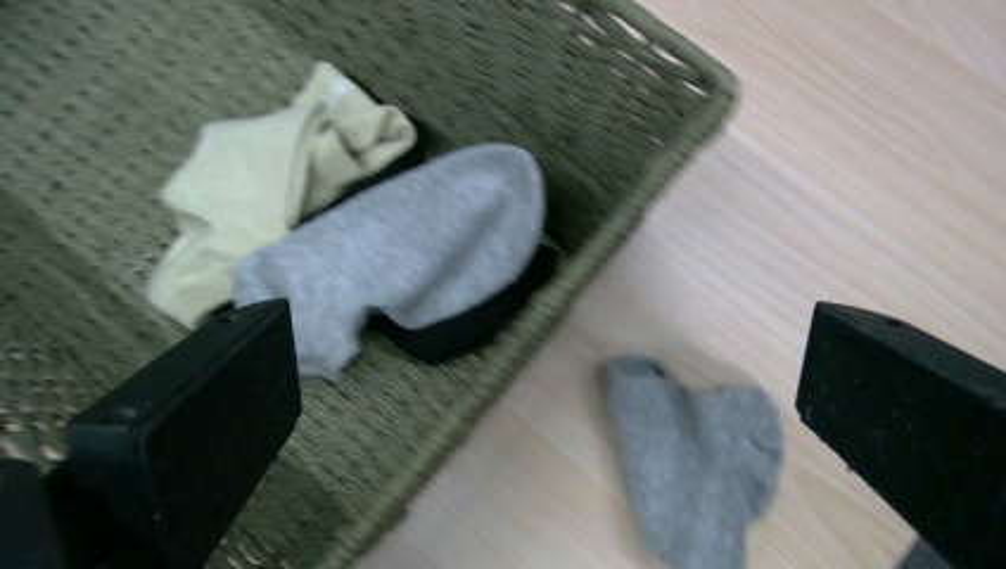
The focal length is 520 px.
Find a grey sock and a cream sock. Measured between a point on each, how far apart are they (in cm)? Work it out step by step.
Grey sock: at (701, 437), depth ≈ 22.5 cm
Cream sock: at (271, 167), depth ≈ 23.5 cm
Offset across the image ≈ 22.7 cm
Depth offset = 23.5 - 22.5 = 1.0 cm
Distance = √(offset across the image² + depth offset²) = √(22.7² + 1.0²) = 22.7 cm
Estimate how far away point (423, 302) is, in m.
0.234
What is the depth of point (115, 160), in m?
0.284
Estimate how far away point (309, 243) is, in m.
0.227
